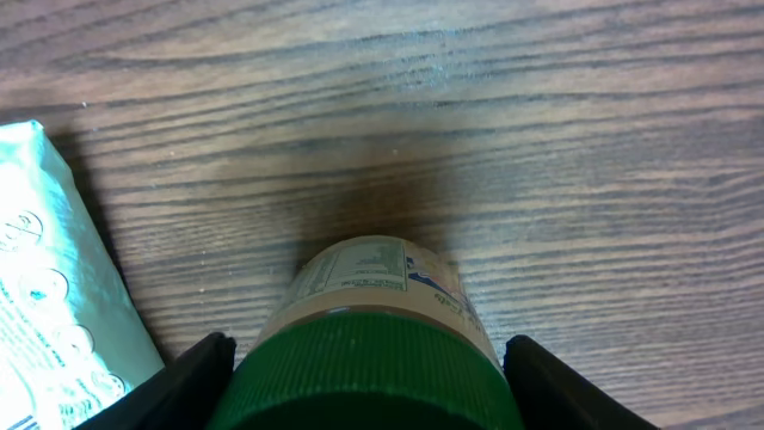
the green ribbed lid @ <370, 378> lateral offset from jaws ... Left by 0.1 cm
